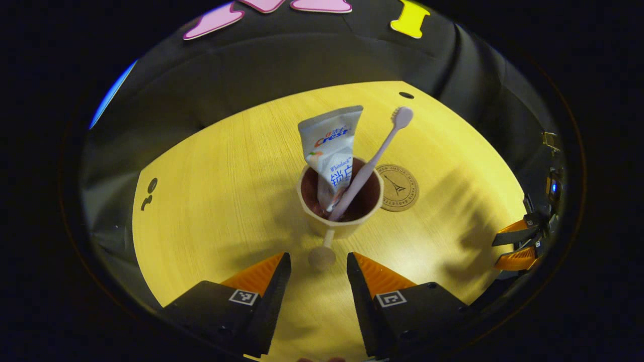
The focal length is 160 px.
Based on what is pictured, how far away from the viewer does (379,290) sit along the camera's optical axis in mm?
76

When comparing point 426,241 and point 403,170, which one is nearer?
point 426,241

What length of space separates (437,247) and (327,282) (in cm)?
18.5

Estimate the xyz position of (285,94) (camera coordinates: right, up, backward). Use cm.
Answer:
(-9.6, 28.3, -37.0)

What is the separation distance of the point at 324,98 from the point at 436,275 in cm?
51.2

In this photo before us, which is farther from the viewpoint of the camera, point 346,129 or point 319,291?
point 319,291

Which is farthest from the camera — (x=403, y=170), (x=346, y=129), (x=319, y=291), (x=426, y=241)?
(x=403, y=170)

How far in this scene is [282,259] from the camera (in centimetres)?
12.6

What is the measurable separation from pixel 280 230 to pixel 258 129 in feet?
0.847

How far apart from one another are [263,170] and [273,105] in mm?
246

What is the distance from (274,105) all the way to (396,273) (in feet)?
1.532

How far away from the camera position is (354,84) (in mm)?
432

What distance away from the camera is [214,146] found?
31.6 centimetres

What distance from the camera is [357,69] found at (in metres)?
0.352

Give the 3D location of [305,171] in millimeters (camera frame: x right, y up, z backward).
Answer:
(-14, 15, -153)

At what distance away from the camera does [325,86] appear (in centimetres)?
39.1

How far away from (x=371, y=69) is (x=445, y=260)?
58.5 cm

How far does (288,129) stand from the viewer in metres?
0.323

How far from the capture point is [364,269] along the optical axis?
109 mm

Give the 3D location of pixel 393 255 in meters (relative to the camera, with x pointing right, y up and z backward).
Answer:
(0.105, -0.115, -0.195)

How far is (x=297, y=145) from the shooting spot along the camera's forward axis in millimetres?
299

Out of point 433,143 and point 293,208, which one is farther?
point 433,143

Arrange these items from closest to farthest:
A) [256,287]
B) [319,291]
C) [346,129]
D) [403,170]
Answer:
[256,287], [346,129], [319,291], [403,170]
